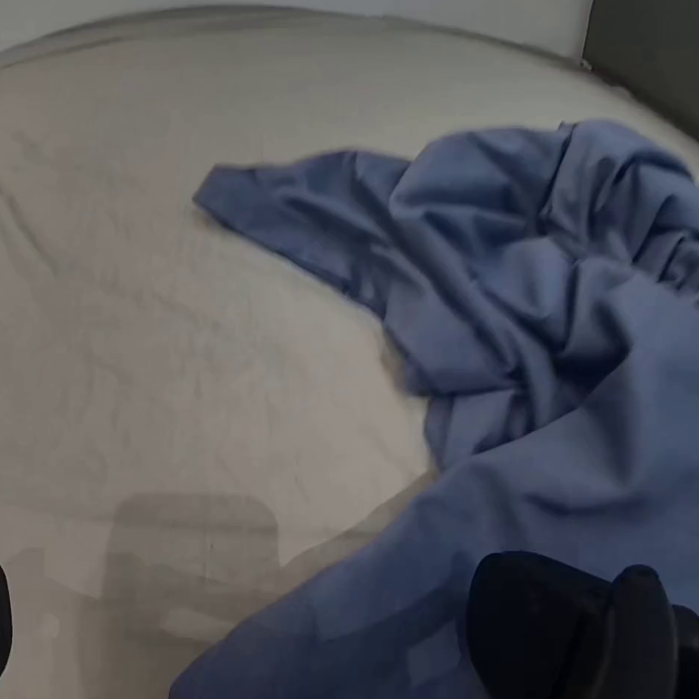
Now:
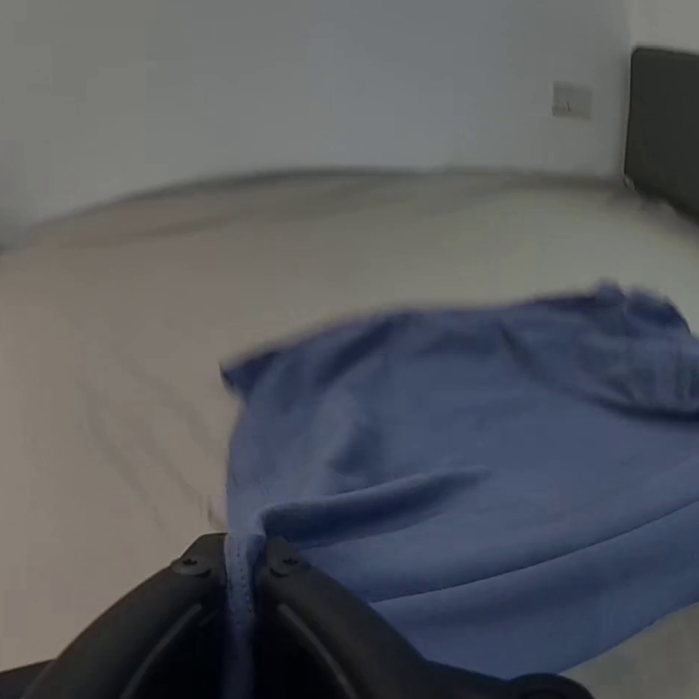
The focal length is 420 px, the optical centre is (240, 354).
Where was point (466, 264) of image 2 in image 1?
[368, 57]
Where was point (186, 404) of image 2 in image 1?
[30, 134]
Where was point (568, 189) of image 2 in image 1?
[514, 49]
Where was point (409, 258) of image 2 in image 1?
[308, 50]
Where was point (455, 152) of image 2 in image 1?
[396, 3]
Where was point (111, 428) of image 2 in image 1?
out of view
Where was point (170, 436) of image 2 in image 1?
[5, 155]
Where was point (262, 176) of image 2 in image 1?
[187, 9]
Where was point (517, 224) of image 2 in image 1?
[442, 50]
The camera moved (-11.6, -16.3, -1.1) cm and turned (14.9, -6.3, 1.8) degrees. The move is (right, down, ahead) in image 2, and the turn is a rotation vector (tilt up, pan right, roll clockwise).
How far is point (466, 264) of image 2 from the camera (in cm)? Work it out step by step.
Match in image 1: (368, 57)
Lens distortion: too large to triangulate
Depth by eye ≈ 58.7 cm
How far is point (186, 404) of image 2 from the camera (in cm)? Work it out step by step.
Match in image 1: (30, 134)
Lens distortion: too large to triangulate
Depth by eye ≈ 42.1 cm
